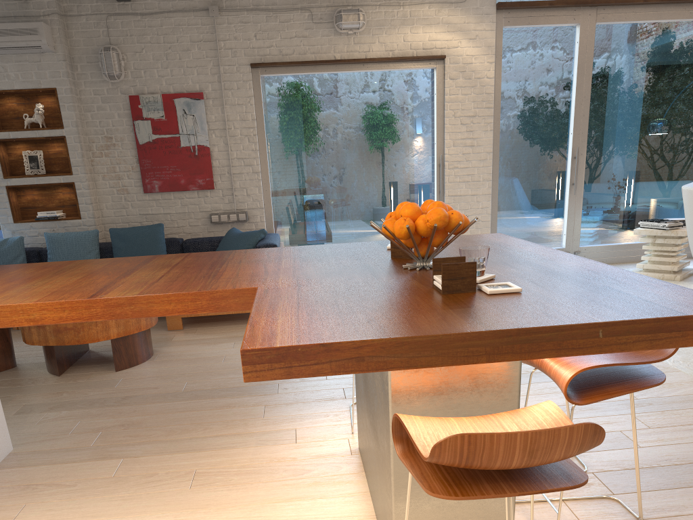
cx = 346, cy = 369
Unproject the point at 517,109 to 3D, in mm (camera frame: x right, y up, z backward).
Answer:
(1878, 2863, -6483)

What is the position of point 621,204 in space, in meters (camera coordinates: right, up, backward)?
(3.23, 1.94, -6.93)

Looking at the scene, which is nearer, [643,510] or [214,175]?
[643,510]

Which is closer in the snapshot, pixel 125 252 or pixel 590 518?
pixel 590 518

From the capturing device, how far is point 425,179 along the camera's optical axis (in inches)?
261

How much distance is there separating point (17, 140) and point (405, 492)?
19.9ft

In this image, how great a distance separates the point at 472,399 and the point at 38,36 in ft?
19.3

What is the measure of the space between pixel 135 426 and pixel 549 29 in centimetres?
597

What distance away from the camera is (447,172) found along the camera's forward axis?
6535 millimetres

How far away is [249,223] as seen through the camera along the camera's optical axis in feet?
21.4

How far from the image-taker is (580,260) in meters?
2.00

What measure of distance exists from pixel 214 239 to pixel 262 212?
69cm

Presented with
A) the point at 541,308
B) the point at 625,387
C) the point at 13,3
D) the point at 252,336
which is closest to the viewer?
the point at 252,336

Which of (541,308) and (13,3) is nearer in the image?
(541,308)

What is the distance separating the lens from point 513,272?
185 cm

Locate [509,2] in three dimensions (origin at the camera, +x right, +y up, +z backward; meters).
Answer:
(1.66, 3.74, -6.01)

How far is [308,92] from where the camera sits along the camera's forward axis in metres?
6.24

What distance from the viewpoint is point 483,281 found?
1.72 metres

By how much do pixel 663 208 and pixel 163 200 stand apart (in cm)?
576

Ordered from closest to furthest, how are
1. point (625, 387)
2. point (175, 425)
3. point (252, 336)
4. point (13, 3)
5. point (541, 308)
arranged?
point (252, 336) < point (541, 308) < point (625, 387) < point (175, 425) < point (13, 3)

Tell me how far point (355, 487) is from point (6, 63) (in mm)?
5746

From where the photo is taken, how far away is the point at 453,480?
1.27 m

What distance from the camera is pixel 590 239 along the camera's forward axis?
7.03 m
